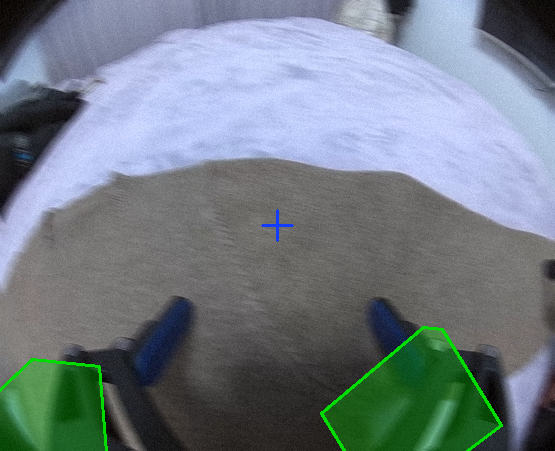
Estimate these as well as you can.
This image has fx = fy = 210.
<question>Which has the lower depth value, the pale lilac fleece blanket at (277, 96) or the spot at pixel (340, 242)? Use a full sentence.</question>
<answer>Of the pale lilac fleece blanket at (277, 96) and the spot at pixel (340, 242), the one in front from the camera's view is the spot at pixel (340, 242).</answer>
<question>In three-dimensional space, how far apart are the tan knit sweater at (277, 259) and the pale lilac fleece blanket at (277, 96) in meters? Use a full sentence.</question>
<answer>The tan knit sweater at (277, 259) and the pale lilac fleece blanket at (277, 96) sit about 0.183 m from each other.</answer>
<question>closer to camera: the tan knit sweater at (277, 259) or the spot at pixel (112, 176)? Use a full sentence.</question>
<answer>Comparing the tan knit sweater at (277, 259) and the spot at pixel (112, 176), the smaller distance from the camera belongs to the tan knit sweater at (277, 259).</answer>
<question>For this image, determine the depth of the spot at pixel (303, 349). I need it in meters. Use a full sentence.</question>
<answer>The spot at pixel (303, 349) has a depth from the camera of 0.096 m.</answer>
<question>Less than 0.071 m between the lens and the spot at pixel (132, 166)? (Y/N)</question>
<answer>N</answer>
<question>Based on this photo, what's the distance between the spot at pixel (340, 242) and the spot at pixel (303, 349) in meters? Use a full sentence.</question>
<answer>Between the spot at pixel (340, 242) and the spot at pixel (303, 349), the distance is 0.063 m.</answer>
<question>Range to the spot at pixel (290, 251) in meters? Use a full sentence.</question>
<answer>The camera sees the spot at pixel (290, 251) at a depth of 0.123 m.</answer>
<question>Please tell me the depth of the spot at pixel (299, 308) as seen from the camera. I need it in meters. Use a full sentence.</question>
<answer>From where the picture was taken, the spot at pixel (299, 308) is about 0.107 m away.</answer>
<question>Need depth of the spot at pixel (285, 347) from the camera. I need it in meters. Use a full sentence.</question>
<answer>From where the picture was taken, the spot at pixel (285, 347) is about 0.097 m away.</answer>
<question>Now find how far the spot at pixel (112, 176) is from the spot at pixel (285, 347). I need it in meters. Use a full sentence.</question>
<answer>The straight-line distance between the spot at pixel (285, 347) and the spot at pixel (112, 176) is 0.211 m.</answer>
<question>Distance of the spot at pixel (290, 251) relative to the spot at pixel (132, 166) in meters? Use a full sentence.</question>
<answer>The segment joining the spot at pixel (132, 166) and the spot at pixel (290, 251) has a length of 0.180 m.</answer>
